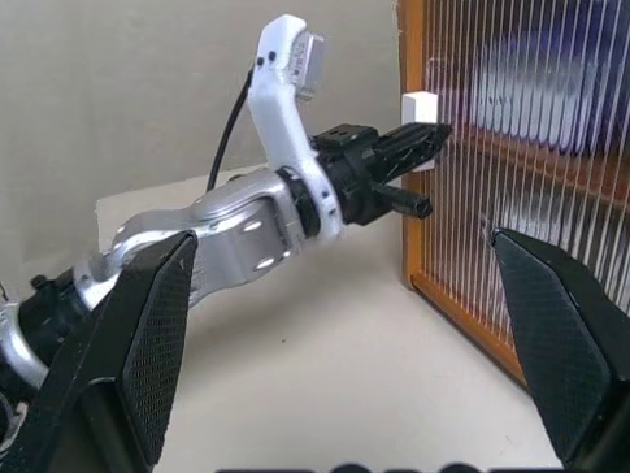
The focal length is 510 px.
<question>Compute the depth of the point at 307,337 in camera coordinates. Give it in centimeters. Answer in JSON.</question>
<answer>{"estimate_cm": 40}</answer>
<question>The point at 109,350 or the point at 111,69: which one is farther away from the camera? Answer in JSON.</question>
<answer>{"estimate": "point at 111,69"}</answer>
<question>the point at 516,121 vs the point at 52,408, which is further away
Answer in JSON.</question>
<answer>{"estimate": "point at 516,121"}</answer>
<question>How far into the scene is the point at 408,274, counting from the camera? Give it in centimeters. Answer in JSON.</question>
<answer>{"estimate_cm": 43}</answer>
<question>Camera distance of the point at 538,391? Give it in centimeters. Answer in JSON.</question>
<answer>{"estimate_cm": 9}</answer>
